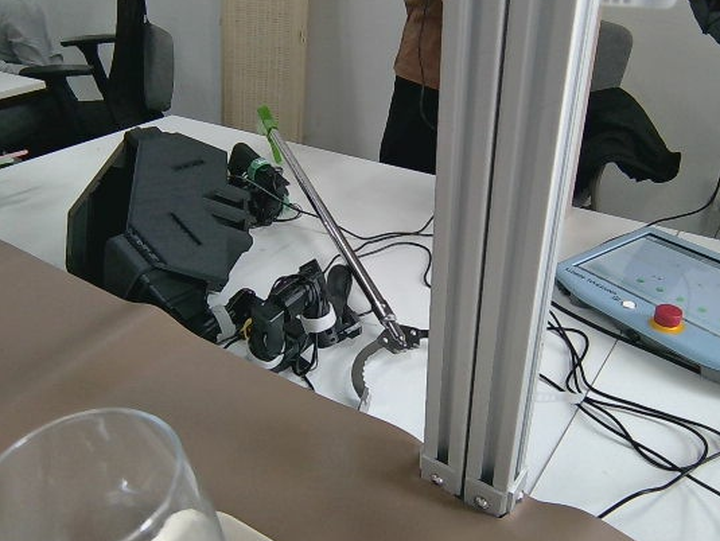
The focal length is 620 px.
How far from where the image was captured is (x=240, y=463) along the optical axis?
453 millimetres

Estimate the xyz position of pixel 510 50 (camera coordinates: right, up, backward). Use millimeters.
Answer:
(66, 97, -274)

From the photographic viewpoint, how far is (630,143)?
5.765ft

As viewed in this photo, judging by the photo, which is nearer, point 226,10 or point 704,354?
point 704,354

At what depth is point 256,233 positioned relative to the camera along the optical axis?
0.998m

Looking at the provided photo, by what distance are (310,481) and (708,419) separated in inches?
16.76

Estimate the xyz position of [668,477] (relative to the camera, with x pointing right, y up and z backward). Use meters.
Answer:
(0.278, -0.187, -0.558)

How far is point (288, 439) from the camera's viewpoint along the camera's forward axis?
1.548 ft

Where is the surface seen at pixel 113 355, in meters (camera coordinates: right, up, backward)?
(-0.222, -0.077, -0.563)

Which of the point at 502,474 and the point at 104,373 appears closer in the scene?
the point at 502,474

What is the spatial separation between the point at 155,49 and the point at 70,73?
1.054 feet

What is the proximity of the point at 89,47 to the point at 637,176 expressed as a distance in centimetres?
223.2

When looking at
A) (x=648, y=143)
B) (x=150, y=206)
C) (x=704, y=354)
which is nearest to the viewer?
(x=704, y=354)

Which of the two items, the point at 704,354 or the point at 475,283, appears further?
the point at 704,354

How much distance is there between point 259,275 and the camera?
0.884m

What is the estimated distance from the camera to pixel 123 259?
2.213 ft

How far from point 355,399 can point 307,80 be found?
7.273ft

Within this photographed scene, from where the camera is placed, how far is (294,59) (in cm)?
244.3

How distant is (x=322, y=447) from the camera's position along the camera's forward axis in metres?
0.462

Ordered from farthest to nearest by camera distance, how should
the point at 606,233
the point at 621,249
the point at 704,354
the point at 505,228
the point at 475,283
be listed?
the point at 606,233, the point at 621,249, the point at 704,354, the point at 475,283, the point at 505,228

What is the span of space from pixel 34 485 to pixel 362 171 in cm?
106.2

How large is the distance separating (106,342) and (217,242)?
20.6 cm

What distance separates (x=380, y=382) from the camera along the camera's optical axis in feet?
2.206
